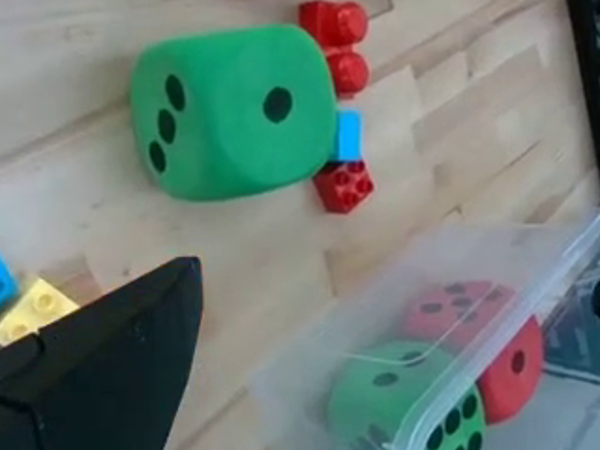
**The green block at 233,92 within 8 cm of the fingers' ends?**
no

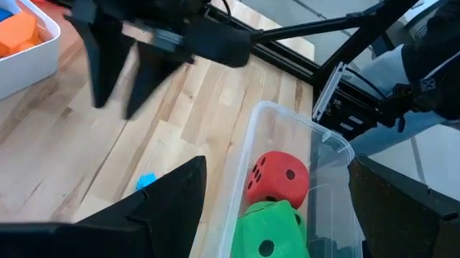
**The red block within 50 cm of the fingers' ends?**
yes

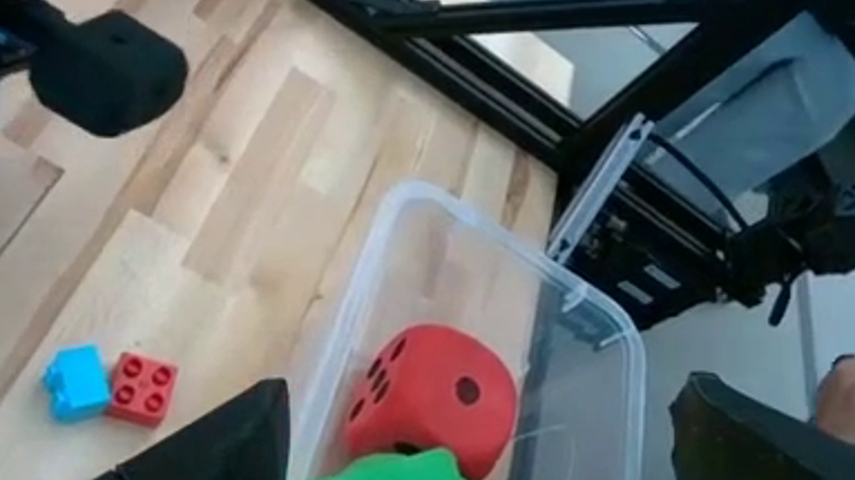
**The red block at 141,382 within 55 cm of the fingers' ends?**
yes

